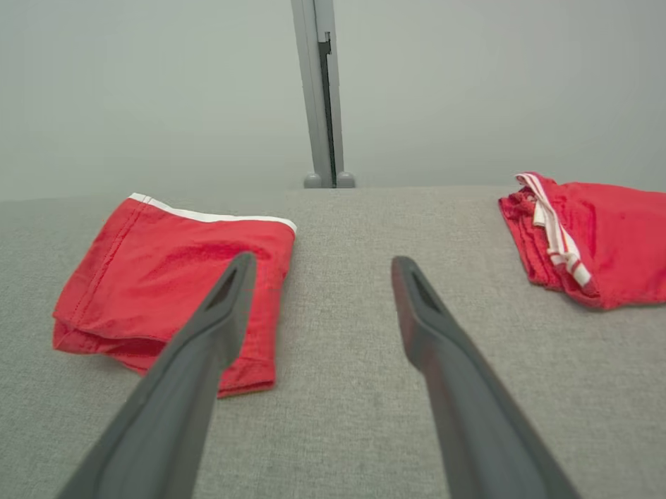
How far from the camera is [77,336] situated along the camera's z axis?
214 mm

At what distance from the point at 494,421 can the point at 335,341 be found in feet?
0.61

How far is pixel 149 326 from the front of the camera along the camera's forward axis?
0.695ft

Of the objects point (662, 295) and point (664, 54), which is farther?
point (664, 54)

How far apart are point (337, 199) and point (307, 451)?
0.935 ft

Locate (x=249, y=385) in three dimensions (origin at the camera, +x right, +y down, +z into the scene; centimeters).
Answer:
(-5.3, 8.6, 21.8)

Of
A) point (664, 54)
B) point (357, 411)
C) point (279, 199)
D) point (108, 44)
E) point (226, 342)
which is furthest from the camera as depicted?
point (108, 44)

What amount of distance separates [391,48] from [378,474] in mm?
599

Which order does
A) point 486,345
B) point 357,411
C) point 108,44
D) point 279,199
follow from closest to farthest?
point 357,411 → point 486,345 → point 279,199 → point 108,44

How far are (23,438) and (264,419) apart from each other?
0.517ft

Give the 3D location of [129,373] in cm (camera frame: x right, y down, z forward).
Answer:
(-14.2, 8.6, 23.8)

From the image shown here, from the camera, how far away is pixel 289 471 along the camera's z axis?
18.6cm

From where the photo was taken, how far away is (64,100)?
69.8 cm

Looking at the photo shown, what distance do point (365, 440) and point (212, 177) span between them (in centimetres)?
69.4

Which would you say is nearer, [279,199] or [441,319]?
[441,319]

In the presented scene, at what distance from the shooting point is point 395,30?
0.55 metres

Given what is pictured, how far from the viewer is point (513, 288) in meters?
0.27

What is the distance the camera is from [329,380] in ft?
0.73

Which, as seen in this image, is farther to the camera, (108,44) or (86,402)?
(108,44)

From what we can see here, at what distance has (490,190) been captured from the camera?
41.6 centimetres

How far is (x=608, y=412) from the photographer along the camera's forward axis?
0.20 meters

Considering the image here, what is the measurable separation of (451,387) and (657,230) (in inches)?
12.72

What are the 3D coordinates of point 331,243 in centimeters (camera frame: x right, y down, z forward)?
(-0.1, -0.6, 33.5)
